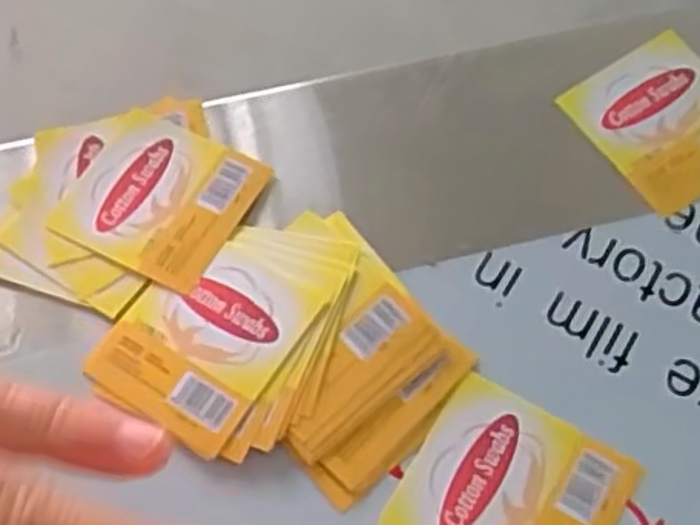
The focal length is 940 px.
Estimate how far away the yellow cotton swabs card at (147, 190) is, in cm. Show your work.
Endpoints: (90, 166), (231, 233)
Actual span ≈ 3.9 cm
Span in the image = √((231 - 90)² + (233 - 166)²) = 156 px
Depth = focal length · actual span / span in the image = 940 · 3.9 / 156 = 23.5 cm
